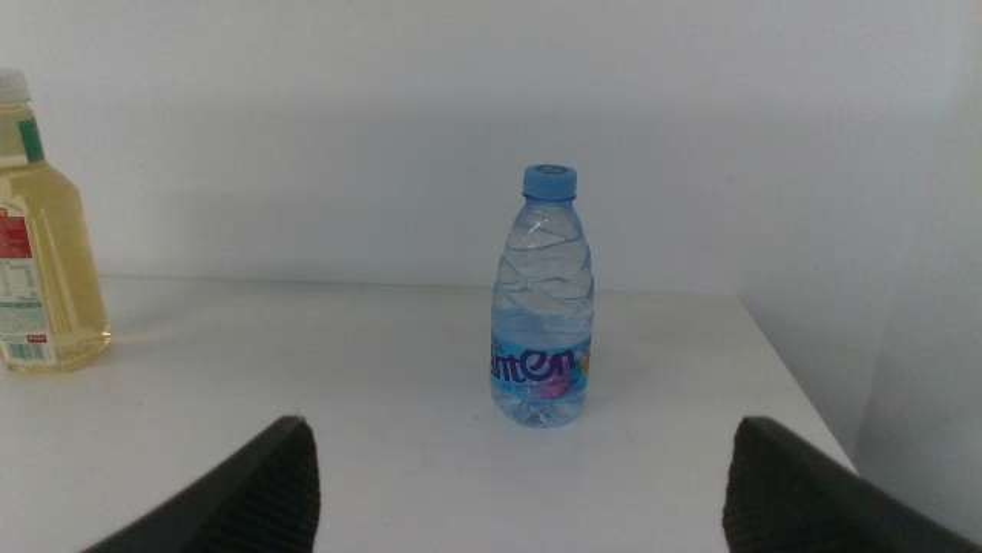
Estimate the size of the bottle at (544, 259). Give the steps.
True span ≈ 16.9 cm
Edge pixels: (539, 426), (547, 165)
Span in the image = sqrt((547 - 539)^2 + (426 - 165)^2) = 261 px
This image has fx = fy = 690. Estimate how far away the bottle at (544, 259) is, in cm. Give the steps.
Distance = focal length * true span / span in the image = 690 * 16.9 / 261 = 44.7 cm
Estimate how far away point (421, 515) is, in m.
0.38
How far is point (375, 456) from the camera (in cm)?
42.6
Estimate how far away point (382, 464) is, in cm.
41.8
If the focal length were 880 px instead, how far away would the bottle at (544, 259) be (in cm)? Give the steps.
Distance = focal length * true span / span in the image = 880 * 16.9 / 261 = 57.0 cm
